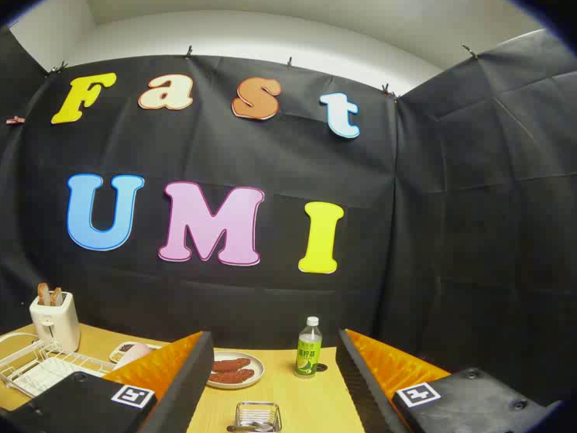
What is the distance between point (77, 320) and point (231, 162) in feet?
2.695

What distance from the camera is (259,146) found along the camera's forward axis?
2.957 ft

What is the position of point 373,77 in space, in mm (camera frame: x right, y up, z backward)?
(481, 899, -1164)

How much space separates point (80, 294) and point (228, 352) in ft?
1.925

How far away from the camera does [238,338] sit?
2.602 feet

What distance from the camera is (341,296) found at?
938mm

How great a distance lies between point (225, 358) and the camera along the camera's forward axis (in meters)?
0.611

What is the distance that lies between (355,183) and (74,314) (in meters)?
1.161

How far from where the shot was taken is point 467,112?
2.397 feet

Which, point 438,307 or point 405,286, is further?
point 405,286

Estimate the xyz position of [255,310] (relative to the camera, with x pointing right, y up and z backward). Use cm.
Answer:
(-11.3, -37.5, -82.7)

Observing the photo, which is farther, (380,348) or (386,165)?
(386,165)

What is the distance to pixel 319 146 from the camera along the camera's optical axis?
3.209 feet

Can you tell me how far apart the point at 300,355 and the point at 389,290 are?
605mm

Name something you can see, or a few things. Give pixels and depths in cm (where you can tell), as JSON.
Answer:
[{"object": "white wire dish rack", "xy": [37, 365]}, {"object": "white toaster", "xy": [54, 318]}, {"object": "small wire basket", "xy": [256, 427]}, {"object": "small green-labelled bottle", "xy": [307, 347], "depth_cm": 55.1}]

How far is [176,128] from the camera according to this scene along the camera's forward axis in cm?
81.4

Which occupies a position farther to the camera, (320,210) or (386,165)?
(386,165)

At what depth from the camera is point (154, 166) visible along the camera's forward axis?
2.550 ft
